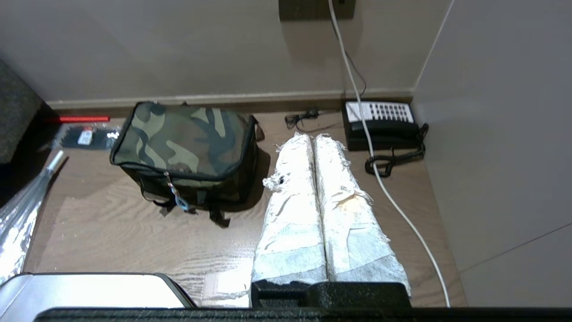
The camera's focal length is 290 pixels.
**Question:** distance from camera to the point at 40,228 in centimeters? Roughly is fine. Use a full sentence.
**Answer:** The camera's distance to the point at 40,228 comes out to 78 centimetres.

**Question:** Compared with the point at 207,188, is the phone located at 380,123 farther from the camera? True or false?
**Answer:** True

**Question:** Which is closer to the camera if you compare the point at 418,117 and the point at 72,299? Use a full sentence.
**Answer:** Of the point at 418,117 and the point at 72,299, nearest the camera position is the point at 72,299.

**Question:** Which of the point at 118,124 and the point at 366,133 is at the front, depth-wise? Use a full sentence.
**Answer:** Of the point at 118,124 and the point at 366,133, the one in front from the camera's view is the point at 366,133.

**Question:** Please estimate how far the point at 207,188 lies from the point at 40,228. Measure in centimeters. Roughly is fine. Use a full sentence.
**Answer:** Going straight from the point at 207,188 to the point at 40,228 covers 51 centimetres.

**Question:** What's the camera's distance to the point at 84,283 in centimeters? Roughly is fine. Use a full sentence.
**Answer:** The photo places the point at 84,283 at a depth of 45 centimetres.

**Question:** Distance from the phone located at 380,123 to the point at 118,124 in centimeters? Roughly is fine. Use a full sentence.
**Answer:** The Euclidean distance from the point at 118,124 to the phone located at 380,123 measures 84 centimetres.

